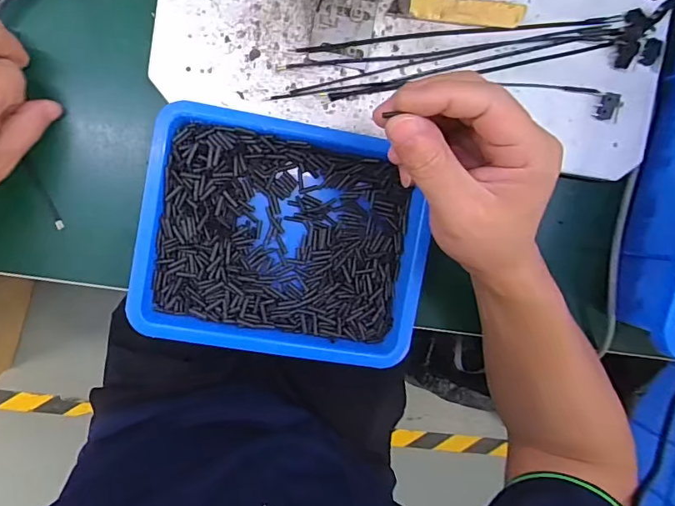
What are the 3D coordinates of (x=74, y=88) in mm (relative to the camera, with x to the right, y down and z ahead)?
(-197, -123, 331)

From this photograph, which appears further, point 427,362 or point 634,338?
point 427,362

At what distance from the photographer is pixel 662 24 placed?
398 millimetres

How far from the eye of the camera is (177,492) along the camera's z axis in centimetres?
32.0

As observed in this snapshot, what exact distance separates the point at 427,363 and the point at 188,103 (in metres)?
0.567

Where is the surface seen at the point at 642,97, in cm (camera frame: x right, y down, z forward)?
(24.4, -12.7, 41.3)

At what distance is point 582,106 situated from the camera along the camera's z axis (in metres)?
0.392

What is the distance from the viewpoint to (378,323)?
384 millimetres

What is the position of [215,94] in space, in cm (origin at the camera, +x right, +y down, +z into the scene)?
(-9.0, -11.6, 33.6)

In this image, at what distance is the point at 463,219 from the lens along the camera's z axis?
0.872 feet

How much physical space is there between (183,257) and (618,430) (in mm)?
356

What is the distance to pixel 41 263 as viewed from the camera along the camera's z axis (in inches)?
13.06

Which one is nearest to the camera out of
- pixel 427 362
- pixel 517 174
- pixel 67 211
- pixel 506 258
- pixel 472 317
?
pixel 517 174

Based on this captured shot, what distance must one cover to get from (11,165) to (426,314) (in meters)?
0.337

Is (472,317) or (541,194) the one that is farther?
(472,317)

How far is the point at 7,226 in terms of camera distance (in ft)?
1.083

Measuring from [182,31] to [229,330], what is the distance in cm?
22.3

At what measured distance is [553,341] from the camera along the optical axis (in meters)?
0.345

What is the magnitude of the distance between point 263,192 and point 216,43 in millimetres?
114

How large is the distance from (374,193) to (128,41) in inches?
8.70

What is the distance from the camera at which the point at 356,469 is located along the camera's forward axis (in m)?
0.438

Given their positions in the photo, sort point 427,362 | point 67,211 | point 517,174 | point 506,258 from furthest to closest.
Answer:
point 427,362
point 67,211
point 506,258
point 517,174

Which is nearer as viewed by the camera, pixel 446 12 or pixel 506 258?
pixel 506 258
